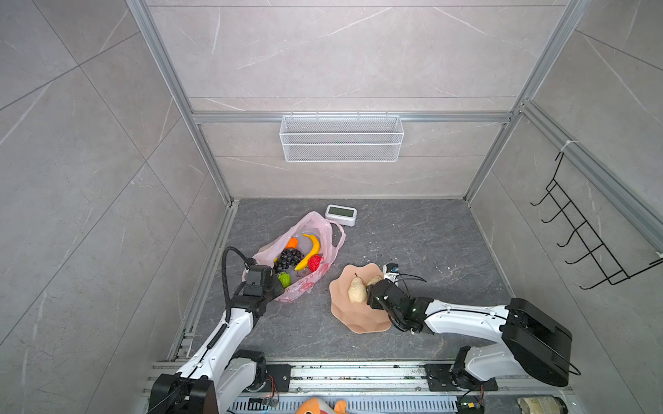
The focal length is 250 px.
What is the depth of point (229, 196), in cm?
124.0
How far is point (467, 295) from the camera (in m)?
0.921
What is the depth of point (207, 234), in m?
1.087
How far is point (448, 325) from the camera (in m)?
0.564
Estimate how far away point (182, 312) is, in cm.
91.1
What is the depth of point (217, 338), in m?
0.499
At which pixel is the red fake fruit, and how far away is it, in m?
(313, 261), 0.933 m
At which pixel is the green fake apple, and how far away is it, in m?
(285, 278), 0.894 m
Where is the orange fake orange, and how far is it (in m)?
(292, 243), 1.006 m
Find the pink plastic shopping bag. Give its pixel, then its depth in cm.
(329, 236), 94.8 cm
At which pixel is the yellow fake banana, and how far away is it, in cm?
(313, 252), 100.0 cm
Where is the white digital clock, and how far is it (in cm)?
(345, 216), 110.6 cm
